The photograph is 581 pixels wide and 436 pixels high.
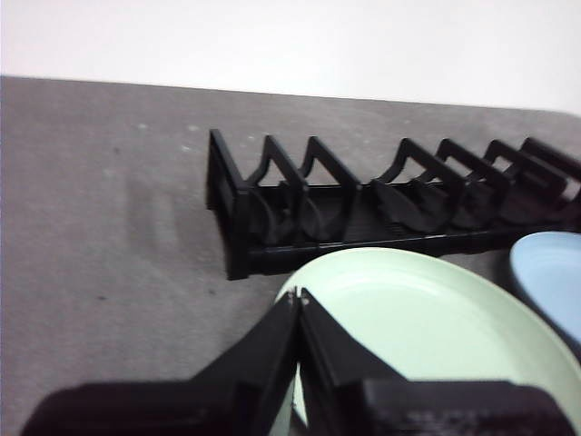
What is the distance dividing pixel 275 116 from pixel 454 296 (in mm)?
431

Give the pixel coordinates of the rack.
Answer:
[363, 203]

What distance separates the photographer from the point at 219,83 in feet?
2.438

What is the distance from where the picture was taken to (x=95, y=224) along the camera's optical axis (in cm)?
35.1

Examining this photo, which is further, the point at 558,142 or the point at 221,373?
the point at 558,142

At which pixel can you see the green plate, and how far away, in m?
(428, 318), 0.320 m

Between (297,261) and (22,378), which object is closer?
(22,378)

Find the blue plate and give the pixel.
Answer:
(549,273)

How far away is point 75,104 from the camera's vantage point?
571 millimetres

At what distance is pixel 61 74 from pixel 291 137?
385 millimetres

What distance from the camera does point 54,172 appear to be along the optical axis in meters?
0.411

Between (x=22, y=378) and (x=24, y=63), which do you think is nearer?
(x=22, y=378)

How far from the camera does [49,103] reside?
556 mm

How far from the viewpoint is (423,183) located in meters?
0.463

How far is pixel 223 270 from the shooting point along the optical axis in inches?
13.00

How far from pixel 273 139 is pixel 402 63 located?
576mm

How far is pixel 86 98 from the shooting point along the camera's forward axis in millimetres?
595

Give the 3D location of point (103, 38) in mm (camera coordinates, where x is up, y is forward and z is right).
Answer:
(282, 648, -304)

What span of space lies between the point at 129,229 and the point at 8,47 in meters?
0.468

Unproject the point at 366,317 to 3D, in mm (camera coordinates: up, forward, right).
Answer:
(-74, 309, 52)
